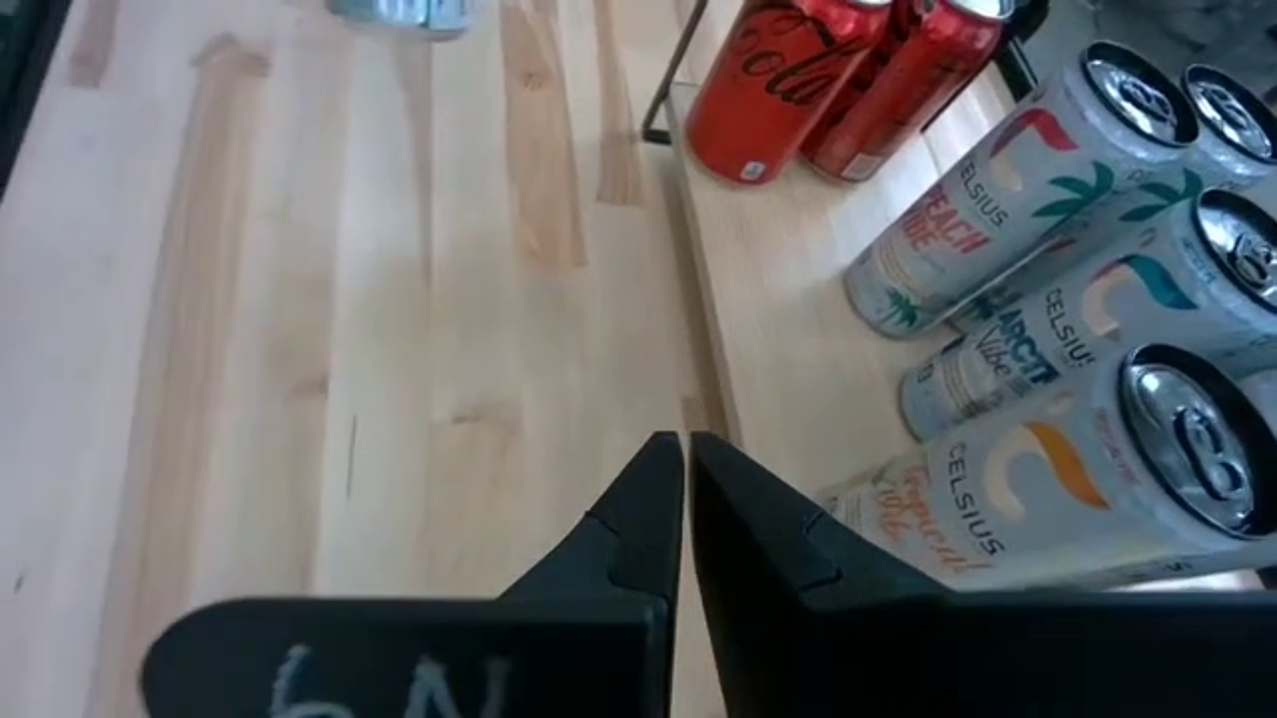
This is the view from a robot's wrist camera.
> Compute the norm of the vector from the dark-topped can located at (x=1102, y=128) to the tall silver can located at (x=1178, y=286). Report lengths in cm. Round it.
The distance is about 6 centimeters.
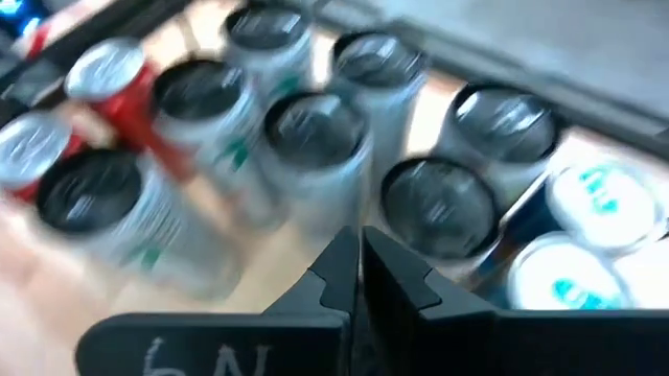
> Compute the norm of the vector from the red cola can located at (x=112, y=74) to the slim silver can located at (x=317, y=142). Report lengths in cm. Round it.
The distance is about 18 centimeters.
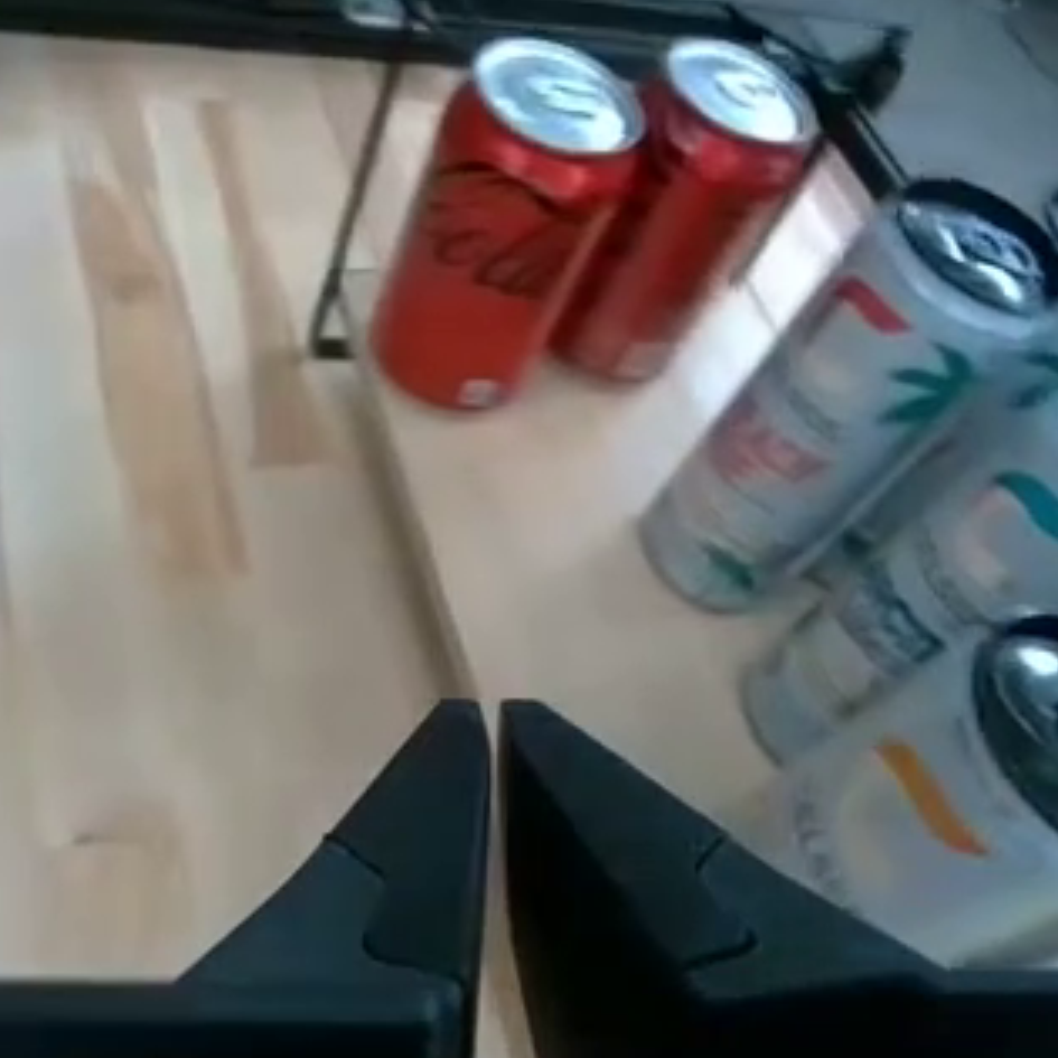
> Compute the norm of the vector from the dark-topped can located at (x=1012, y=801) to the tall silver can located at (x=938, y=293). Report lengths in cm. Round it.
The distance is about 15 centimeters.
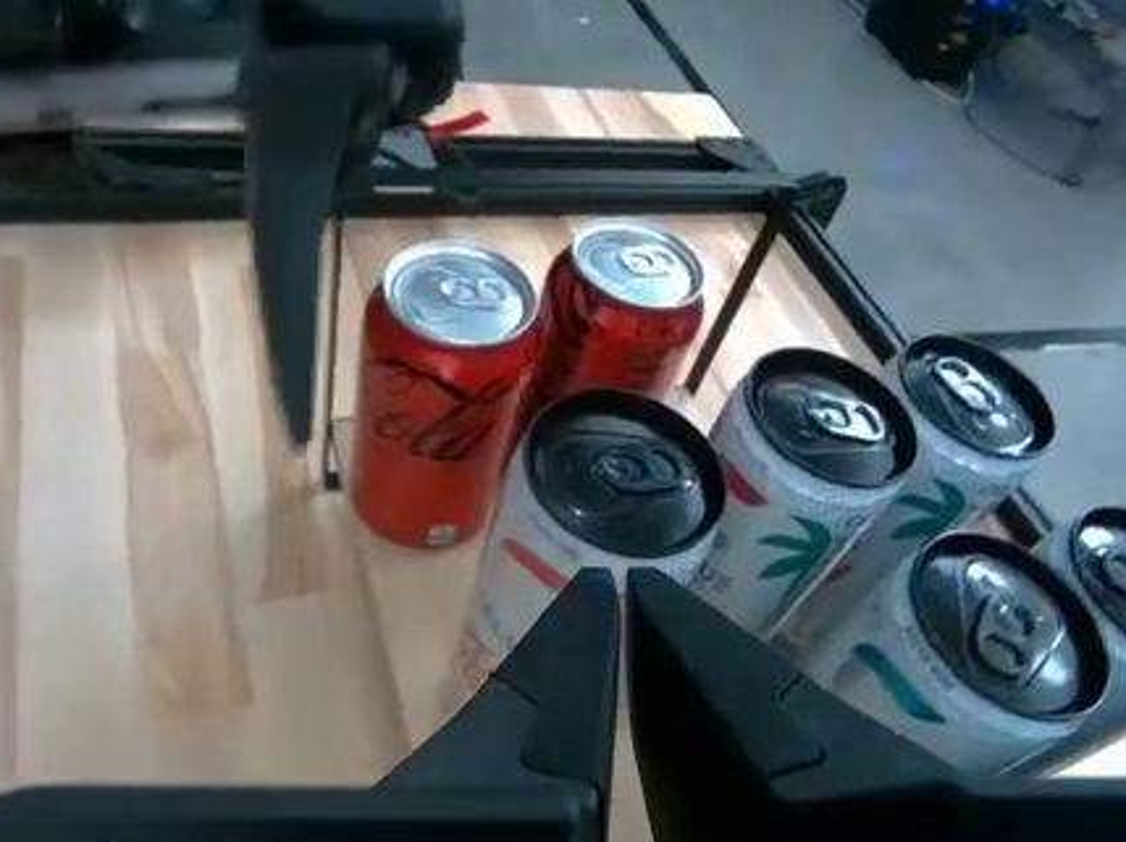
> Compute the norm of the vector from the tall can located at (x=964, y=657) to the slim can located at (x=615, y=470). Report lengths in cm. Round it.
The distance is about 10 centimeters.
